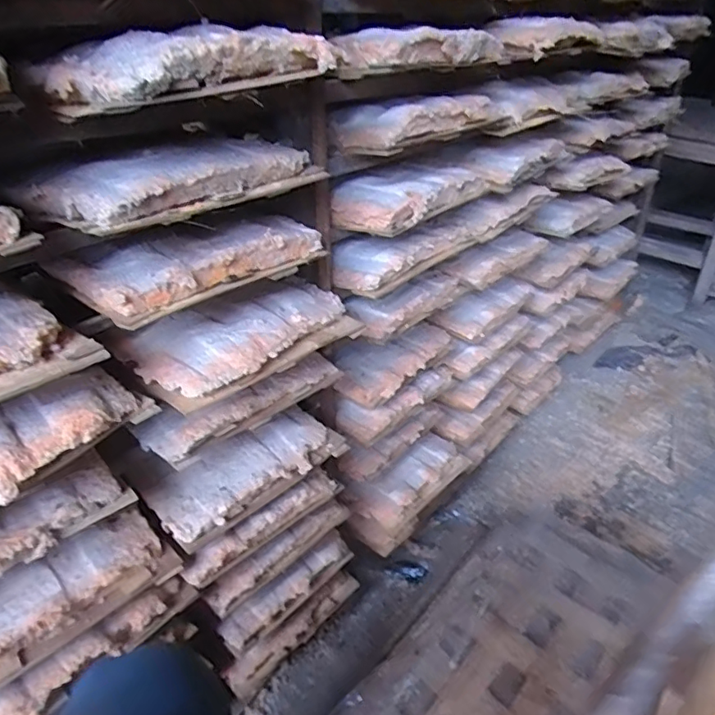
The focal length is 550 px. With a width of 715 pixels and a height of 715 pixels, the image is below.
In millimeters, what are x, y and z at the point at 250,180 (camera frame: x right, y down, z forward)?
(-91, -151, 465)

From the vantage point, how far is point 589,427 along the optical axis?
1245 millimetres

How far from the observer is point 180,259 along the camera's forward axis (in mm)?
473

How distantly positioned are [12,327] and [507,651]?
1.807ft

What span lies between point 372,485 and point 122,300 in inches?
22.68

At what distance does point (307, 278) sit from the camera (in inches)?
24.77

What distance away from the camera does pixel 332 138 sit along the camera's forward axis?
2.061 ft

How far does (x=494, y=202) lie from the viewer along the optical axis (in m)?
0.791

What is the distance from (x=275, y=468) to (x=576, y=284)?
0.785 metres

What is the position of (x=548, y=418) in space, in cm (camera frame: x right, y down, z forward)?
(44.5, 14.3, 127.4)

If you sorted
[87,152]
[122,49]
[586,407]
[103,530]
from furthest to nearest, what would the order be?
[586,407]
[103,530]
[87,152]
[122,49]

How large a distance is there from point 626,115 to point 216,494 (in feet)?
3.253

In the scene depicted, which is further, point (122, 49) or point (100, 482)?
point (100, 482)

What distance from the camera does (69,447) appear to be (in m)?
0.410

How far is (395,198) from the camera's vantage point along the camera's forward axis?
603 millimetres

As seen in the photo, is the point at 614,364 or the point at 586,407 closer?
the point at 586,407

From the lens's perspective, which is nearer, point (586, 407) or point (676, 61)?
point (676, 61)

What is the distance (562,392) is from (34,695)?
1.192 meters

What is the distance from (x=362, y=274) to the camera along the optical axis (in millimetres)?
631

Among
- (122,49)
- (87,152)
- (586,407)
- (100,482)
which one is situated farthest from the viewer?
(586,407)

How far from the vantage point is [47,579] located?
0.498 meters

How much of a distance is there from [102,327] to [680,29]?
3.771ft

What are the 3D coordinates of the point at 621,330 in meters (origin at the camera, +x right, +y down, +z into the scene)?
(0.756, -0.079, 1.566)
